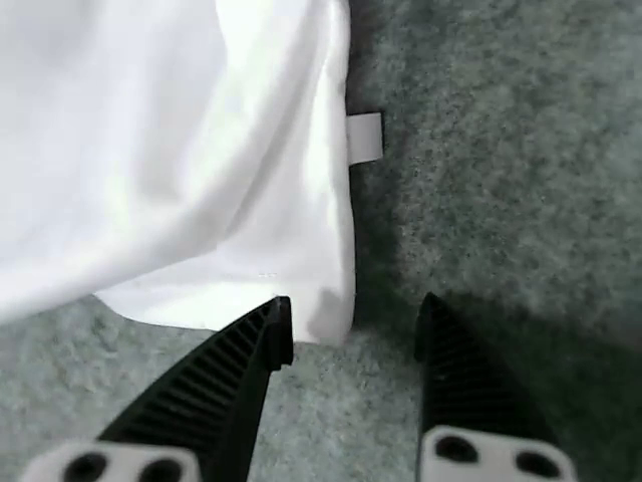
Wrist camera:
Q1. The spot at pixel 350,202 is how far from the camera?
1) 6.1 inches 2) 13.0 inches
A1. 1)

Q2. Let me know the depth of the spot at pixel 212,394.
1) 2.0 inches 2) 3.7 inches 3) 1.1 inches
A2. 2)

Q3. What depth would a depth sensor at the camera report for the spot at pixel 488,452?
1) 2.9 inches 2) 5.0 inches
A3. 1)

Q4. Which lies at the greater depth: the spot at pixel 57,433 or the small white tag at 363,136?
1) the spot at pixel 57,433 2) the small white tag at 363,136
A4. 1)

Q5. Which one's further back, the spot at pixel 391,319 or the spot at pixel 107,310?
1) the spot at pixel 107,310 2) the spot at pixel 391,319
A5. 1)

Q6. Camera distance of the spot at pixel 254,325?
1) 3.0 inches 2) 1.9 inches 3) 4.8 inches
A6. 3)

